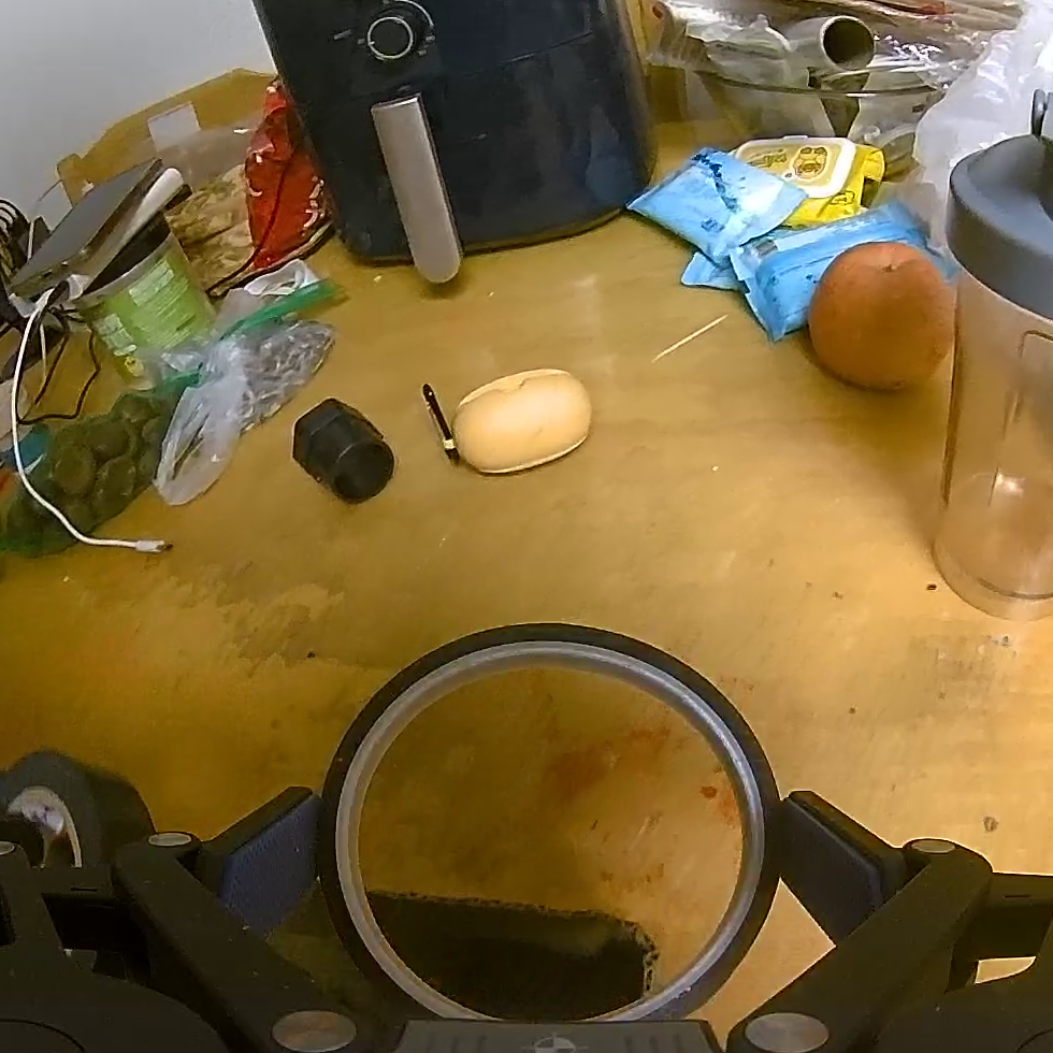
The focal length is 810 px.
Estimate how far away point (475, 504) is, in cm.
40.7
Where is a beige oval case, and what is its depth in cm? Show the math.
Pixel: (522, 420)
Edge pixels: (456, 438), (590, 403)
Size in the image = √((590 - 456)² + (438 - 403)²) = 138 px
Real size ≈ 6.8 cm
Distance = focal length · real size / size in the image = 810 · 6.8 / 138 = 39.9 cm
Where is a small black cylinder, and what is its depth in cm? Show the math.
Pixel: (340, 452)
Edge pixels: (315, 480), (371, 423)
Size in the image = √((371 - 315)² + (480 - 423)²) = 80 px
Real size ≈ 4.2 cm
Distance = focal length · real size / size in the image = 810 · 4.2 / 80 = 42.5 cm
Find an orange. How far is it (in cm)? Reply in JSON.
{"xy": [878, 318], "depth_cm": 35.6}
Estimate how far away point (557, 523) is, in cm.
38.7
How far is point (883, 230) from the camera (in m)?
0.418
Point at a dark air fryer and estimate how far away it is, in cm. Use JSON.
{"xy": [452, 76], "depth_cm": 44.5}
